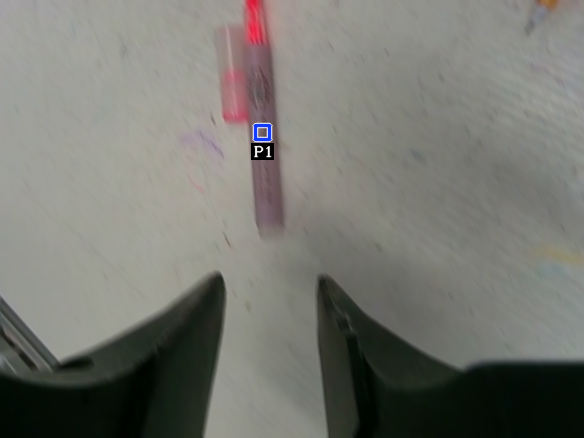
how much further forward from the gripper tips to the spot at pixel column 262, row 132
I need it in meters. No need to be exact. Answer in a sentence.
In the pointing direction, the distance still to close between the jaws and the spot at pixel column 262, row 132 is 0.07 meters.
